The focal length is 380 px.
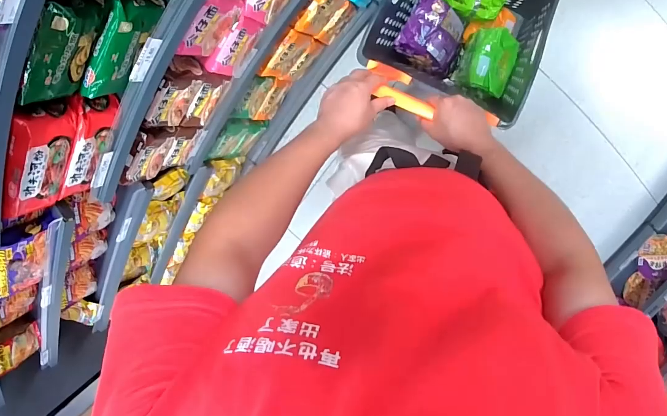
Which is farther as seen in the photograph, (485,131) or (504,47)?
(504,47)

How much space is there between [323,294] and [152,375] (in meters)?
0.142

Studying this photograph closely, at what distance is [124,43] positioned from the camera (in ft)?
1.868

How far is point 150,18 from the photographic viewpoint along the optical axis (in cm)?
60.9

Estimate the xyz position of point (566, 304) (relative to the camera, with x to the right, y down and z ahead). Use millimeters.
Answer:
(231, 96, 315)

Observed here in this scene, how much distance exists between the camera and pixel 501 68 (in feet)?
3.009

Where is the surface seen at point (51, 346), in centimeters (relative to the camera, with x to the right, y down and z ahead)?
(-101.3, 47.6, 99.4)

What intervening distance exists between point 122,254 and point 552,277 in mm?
1174

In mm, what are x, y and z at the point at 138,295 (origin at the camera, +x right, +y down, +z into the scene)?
(-167, 73, 285)

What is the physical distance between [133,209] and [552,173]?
56.21 inches

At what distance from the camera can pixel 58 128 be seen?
575 millimetres

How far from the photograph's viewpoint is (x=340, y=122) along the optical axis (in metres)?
0.509

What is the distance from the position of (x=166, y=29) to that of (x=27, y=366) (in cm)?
130.7

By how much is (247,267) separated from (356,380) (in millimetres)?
206

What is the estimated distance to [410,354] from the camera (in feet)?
0.743

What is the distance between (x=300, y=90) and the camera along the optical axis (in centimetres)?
135.8

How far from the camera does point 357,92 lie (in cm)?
52.5

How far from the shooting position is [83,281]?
43.79 inches

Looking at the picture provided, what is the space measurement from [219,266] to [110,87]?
20.86 inches
